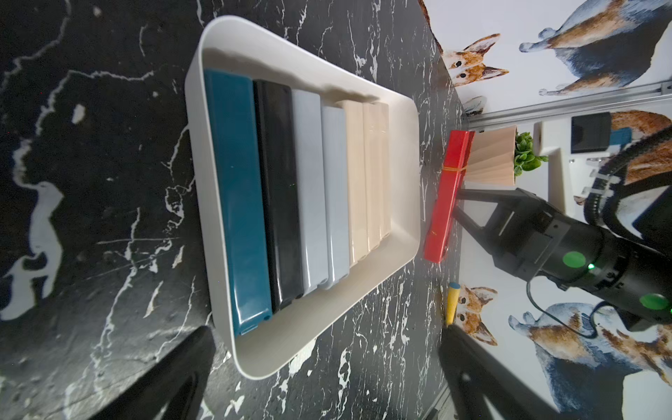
What depth does the camera see point x=575, y=147 at?

About 8.0 in from the camera.

What depth does the camera see point x=280, y=27 at?

About 7.3 in from the camera.

What depth does the camera see point x=419, y=386 at?

About 18.1 in from the camera.

What depth does the camera see point x=206, y=310 at?

About 5.9 in from the camera.

What depth does the camera see point x=562, y=287 at?

About 8.9 in from the camera.

What depth does the camera see point x=349, y=95 at?

About 8.5 in from the camera.

Checking: how far is point x=151, y=84 from my camera right now?

Estimated at 4.9 in.

